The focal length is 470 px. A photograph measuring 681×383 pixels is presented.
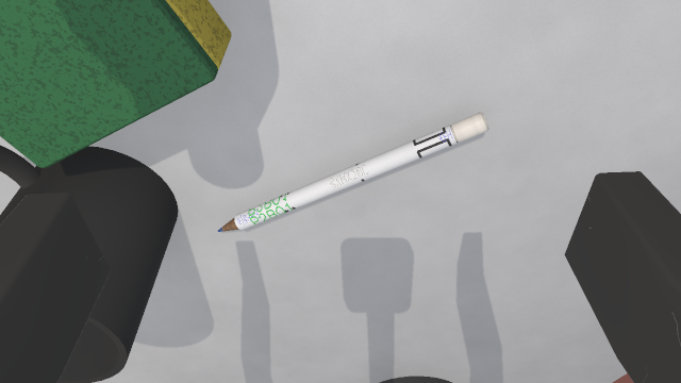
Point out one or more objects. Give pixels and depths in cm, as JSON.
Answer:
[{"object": "sponge", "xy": [98, 67], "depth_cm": 15.8}, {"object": "pen", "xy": [362, 171], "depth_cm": 22.3}, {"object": "mug", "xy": [123, 235], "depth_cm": 20.3}]

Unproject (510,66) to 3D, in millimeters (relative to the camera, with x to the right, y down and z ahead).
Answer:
(70, -51, 195)

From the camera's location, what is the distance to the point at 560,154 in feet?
0.742

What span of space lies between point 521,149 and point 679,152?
0.246 feet

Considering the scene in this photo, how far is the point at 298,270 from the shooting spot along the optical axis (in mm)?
289

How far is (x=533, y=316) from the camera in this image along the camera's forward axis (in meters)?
0.322

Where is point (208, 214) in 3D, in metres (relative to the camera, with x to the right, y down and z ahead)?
(-0.071, 0.012, 0.255)

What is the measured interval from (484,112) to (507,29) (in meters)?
0.038

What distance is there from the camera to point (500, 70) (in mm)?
196

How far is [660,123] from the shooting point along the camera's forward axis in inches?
8.41

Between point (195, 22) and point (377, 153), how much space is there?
102 mm

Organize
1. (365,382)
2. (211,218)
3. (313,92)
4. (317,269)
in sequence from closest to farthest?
1. (313,92)
2. (211,218)
3. (317,269)
4. (365,382)

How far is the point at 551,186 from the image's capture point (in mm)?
240

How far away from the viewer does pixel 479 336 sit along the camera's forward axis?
34.1 cm

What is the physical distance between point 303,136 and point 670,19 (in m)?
0.153

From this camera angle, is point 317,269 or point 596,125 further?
point 317,269

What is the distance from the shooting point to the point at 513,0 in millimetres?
176

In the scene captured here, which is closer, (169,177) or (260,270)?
(169,177)
